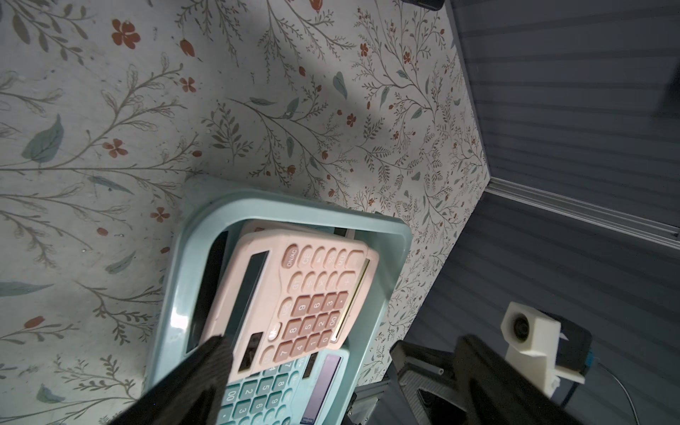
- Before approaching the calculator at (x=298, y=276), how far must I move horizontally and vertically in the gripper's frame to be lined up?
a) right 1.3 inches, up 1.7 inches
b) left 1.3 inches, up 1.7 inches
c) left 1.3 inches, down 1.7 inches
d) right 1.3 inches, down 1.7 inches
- c)
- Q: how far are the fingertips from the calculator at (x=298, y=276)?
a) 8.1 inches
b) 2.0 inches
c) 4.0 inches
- c)
